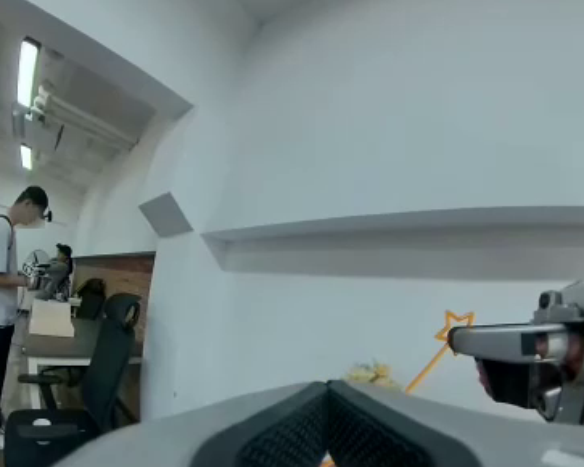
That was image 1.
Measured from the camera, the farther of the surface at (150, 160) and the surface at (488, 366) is the surface at (150, 160).
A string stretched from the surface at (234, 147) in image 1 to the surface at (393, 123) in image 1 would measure 78 cm.
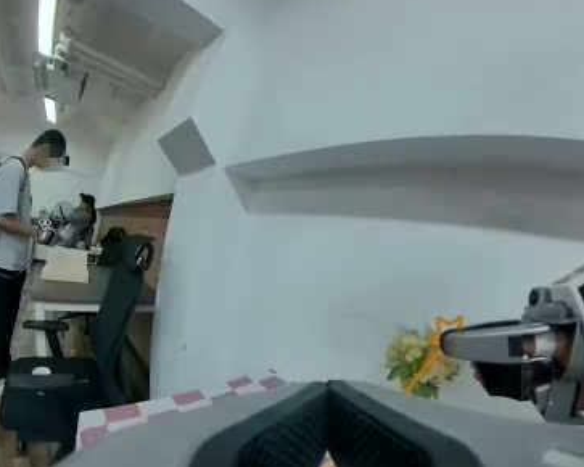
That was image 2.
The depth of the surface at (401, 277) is 58 cm.
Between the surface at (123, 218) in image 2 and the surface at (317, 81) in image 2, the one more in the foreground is the surface at (317, 81) in image 2.
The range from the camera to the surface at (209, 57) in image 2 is 99 cm.
